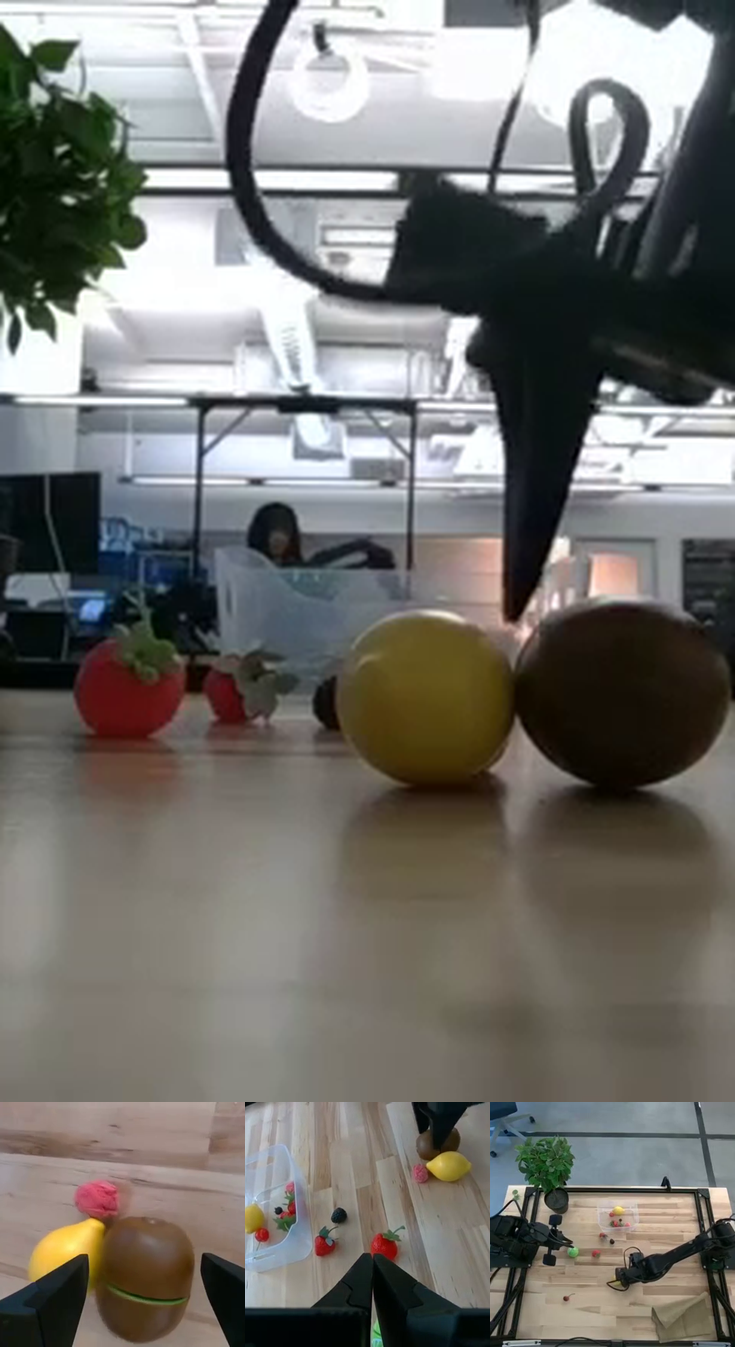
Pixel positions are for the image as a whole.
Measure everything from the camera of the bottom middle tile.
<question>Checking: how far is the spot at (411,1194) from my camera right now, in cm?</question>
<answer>Estimated at 35 cm.</answer>
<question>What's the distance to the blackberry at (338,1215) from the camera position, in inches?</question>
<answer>About 14 in.</answer>
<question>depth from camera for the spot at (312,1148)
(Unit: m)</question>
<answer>About 0.45 m from the camera.</answer>
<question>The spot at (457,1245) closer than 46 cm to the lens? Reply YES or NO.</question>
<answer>YES</answer>
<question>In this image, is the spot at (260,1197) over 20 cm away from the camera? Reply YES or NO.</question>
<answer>YES</answer>
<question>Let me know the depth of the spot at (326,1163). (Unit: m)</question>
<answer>Estimated at 0.42 m.</answer>
